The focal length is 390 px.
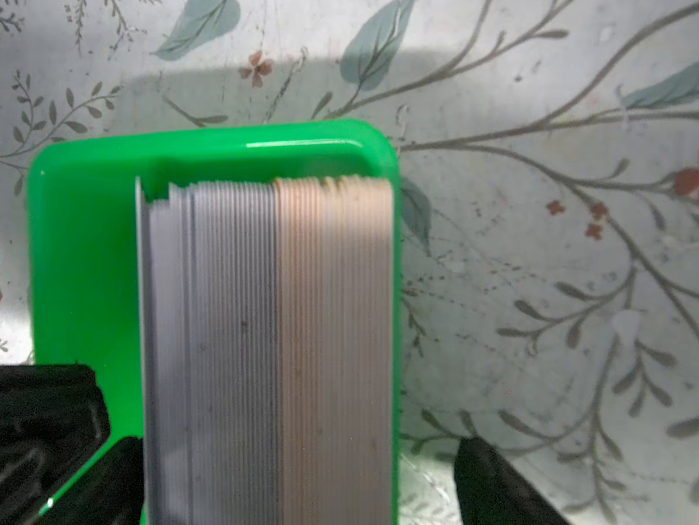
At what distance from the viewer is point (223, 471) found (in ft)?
0.27

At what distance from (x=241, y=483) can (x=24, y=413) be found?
0.05 m

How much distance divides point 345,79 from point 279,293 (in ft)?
0.23

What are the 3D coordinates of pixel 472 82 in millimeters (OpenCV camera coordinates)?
(33, -47, 109)

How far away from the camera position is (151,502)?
0.274 feet

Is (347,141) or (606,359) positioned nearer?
(347,141)

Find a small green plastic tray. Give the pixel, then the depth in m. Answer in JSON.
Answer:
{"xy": [82, 259], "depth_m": 0.097}

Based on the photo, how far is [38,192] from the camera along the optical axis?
88 mm

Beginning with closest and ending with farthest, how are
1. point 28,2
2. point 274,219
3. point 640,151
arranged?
point 274,219
point 640,151
point 28,2

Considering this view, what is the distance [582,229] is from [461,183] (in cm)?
3.2

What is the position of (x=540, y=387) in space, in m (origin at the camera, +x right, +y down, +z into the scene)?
(0.051, 0.032, 0.115)

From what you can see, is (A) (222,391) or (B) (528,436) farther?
(B) (528,436)

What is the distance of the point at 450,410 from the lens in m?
0.12

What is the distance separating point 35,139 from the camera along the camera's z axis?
5.32 inches

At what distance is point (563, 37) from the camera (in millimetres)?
105

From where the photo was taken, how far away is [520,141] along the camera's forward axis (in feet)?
0.36

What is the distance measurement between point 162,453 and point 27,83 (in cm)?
14.3

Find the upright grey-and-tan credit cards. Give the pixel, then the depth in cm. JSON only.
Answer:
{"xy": [267, 348], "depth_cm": 7.8}

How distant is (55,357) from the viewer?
94mm
